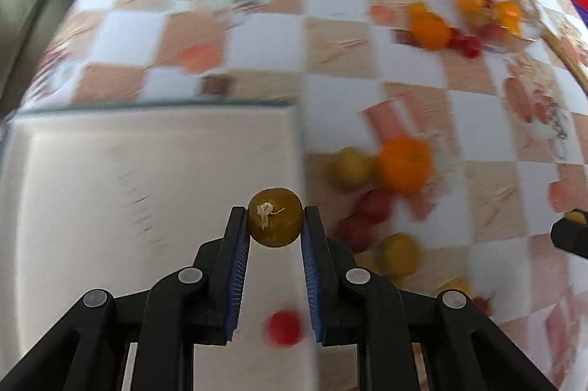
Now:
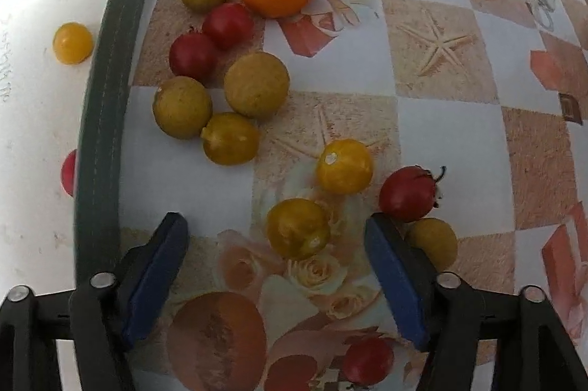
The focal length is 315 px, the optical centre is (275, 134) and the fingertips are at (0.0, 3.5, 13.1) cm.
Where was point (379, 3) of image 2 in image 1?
[460, 170]
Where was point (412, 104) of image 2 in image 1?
[479, 247]
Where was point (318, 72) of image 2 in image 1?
[429, 234]
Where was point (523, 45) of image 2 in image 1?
[545, 181]
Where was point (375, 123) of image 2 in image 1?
[459, 265]
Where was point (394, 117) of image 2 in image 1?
[469, 258]
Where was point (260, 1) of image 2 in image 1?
[399, 189]
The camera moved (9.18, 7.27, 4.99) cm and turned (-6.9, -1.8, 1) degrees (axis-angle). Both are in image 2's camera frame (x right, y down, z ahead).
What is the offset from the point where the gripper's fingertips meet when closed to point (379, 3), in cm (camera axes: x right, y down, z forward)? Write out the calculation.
Match in image 1: (460, 170)
Lens distortion: too large to triangulate
Depth by eye: about 15.8 cm
Right of the camera: about 5.8 cm
Down from the camera: about -7.3 cm
From the fingertips = (right, down, depth) - fingertips = (5.8, -7.3, 15.8) - (0.0, 3.5, 13.1) = (5.8, -10.8, 2.7) cm
Between the fingers? no
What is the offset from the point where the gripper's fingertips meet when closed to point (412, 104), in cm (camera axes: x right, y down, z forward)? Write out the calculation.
Match in image 1: (479, 247)
Lens distortion: too large to triangulate
Depth by eye: about 13.8 cm
Right of the camera: about 6.5 cm
Down from the camera: about -1.5 cm
From the fingertips = (right, down, depth) - fingertips = (6.5, -1.5, 13.8) - (0.0, 3.5, 13.1) = (6.5, -5.0, 0.7) cm
Between the fingers? no
